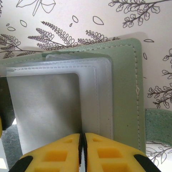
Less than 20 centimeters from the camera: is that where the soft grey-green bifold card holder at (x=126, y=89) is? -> Yes.
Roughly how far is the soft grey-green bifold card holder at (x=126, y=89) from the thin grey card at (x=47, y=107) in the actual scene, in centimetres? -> I get 4.9 centimeters.
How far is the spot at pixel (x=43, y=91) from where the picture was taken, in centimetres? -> 8.5 centimeters.
